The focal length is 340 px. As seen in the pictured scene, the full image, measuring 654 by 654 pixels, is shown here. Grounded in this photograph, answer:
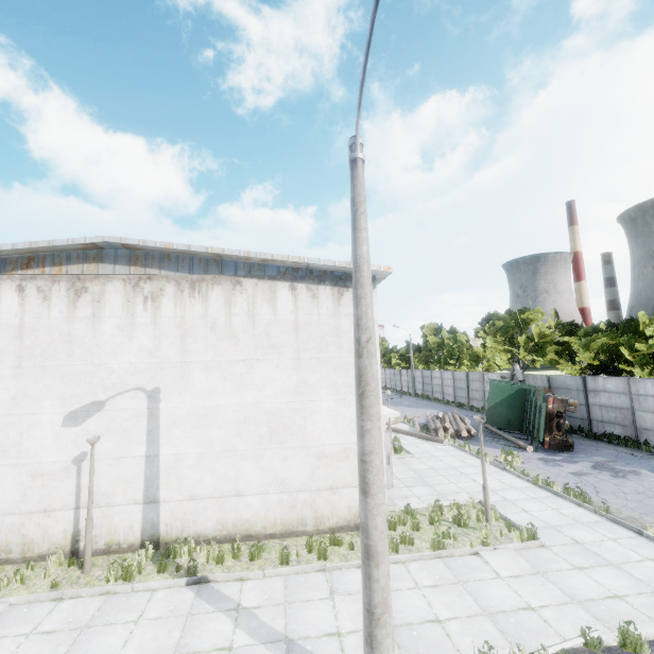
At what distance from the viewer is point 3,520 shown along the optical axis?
922 cm

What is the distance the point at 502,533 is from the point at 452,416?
1636 centimetres

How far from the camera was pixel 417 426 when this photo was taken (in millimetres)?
24468

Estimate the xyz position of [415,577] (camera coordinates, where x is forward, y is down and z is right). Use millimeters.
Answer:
(8179, 5946, 2109)

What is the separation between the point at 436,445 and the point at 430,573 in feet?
42.4

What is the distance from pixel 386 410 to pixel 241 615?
350 inches

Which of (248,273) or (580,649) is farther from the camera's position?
(248,273)

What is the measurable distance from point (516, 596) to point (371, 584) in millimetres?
4708

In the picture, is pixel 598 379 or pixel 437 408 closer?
pixel 598 379

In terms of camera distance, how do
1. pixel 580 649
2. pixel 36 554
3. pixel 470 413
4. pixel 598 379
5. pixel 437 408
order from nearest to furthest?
pixel 580 649, pixel 36 554, pixel 598 379, pixel 470 413, pixel 437 408

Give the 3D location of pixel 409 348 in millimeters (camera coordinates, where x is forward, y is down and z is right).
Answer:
(52894, 3381, 12769)

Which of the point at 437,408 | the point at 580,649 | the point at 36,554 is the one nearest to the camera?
the point at 580,649

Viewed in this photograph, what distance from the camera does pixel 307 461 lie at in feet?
34.3

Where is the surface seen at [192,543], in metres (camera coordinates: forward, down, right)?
(9.41, 5.97, -3.71)

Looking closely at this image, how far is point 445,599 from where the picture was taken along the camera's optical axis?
740cm

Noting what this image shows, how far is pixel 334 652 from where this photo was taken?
612 cm

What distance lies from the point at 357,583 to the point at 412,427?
63.9 feet

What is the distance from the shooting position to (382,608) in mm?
4916

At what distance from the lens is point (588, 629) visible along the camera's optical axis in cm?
608

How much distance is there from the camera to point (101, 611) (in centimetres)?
729

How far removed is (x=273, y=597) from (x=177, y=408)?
215 inches

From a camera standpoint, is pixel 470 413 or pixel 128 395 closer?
pixel 128 395

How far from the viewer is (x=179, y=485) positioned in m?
9.91
